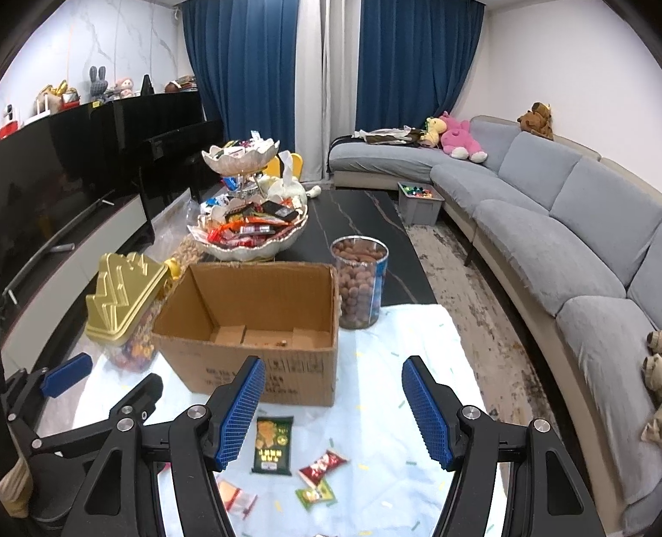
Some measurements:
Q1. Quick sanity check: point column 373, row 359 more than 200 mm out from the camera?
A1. yes

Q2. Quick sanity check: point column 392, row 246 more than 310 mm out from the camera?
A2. yes

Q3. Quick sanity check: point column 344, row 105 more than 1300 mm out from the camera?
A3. yes

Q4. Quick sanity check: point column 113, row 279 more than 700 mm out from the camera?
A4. no

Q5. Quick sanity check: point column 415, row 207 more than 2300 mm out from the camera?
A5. no

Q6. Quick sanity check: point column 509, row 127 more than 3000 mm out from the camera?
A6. no

